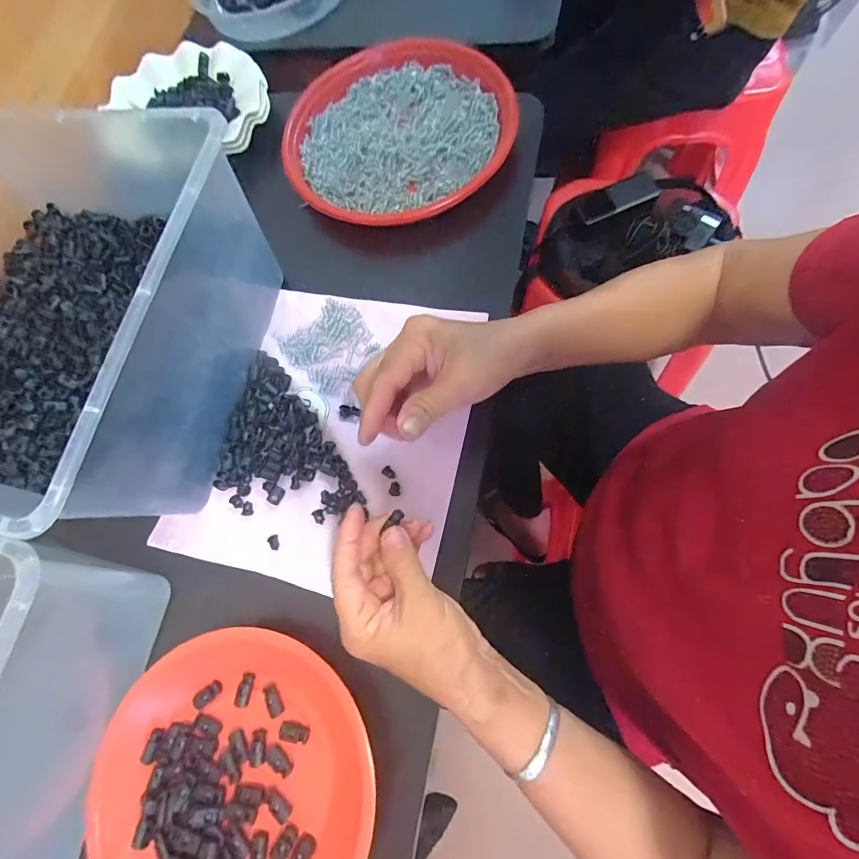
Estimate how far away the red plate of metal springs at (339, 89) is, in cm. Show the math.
Endpoints: (283, 129), (518, 129)
Actual size ≈ 24.8 cm
Size in pixels = 518 - 283 = 235 px
Focal length ≈ 420 px
Depth = focal length · actual size / size in pixels = 420 · 24.8 / 235 = 44.3 cm
